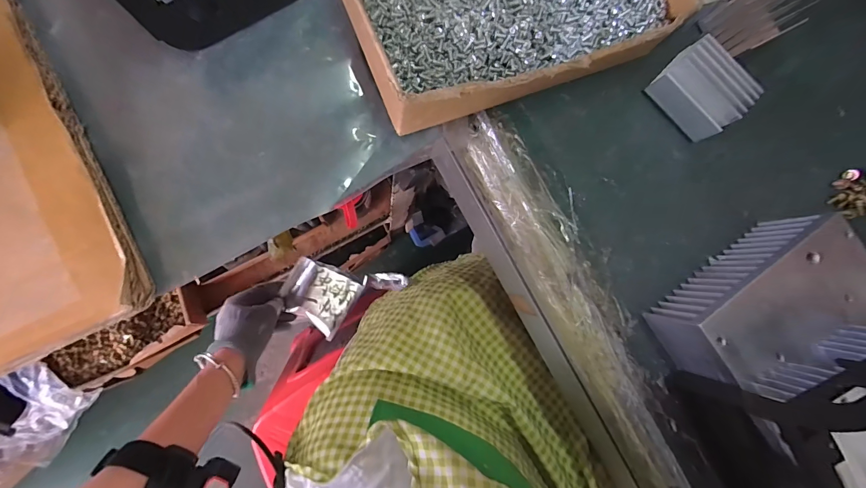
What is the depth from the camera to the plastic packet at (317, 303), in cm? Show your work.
Edges: (288, 273), (348, 312)
True size across the line of sight ~ 9.3 cm
Size in pixels = sqrt((348 - 288)**2 + (312 - 273)**2) = 72 px
Focal length ~ 370 px
Distance from the camera = focal length * true size / size in pixels = 370 * 9.3 / 72 = 47.8 cm
